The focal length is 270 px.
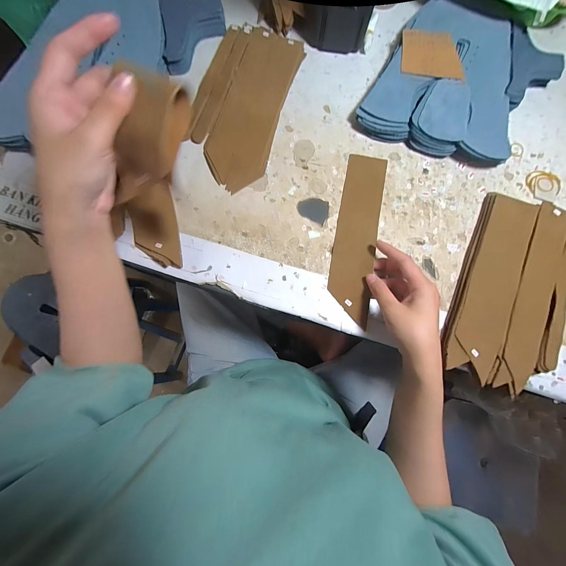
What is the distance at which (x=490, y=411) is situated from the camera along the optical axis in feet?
1.994

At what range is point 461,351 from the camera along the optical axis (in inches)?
12.43

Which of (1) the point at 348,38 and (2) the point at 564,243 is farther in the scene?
(1) the point at 348,38

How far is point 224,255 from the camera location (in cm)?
34.7

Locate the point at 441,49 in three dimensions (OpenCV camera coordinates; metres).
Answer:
(0.224, -0.329, 0.375)

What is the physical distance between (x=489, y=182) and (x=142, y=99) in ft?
1.425

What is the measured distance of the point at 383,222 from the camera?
364mm

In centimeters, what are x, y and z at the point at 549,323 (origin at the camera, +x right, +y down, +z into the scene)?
(32.3, 4.9, 32.3)

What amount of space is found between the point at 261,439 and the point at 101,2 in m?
0.577

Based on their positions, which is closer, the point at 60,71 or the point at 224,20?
the point at 60,71

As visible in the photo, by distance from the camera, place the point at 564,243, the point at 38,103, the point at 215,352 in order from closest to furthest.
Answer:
the point at 38,103 → the point at 564,243 → the point at 215,352

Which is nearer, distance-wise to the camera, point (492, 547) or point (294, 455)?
point (294, 455)

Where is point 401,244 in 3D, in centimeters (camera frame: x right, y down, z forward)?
(16.0, -5.2, 35.9)

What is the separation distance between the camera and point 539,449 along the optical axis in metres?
0.583

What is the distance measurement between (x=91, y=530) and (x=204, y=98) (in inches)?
17.94

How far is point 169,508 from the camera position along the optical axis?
15.0 cm

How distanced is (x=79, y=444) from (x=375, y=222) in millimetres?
375

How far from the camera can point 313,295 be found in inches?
13.50

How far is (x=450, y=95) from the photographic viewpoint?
0.365m

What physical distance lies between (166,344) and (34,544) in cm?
114.2

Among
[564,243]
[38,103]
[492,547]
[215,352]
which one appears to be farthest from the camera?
[215,352]

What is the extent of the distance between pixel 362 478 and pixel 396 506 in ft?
0.091

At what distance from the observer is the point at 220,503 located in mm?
159
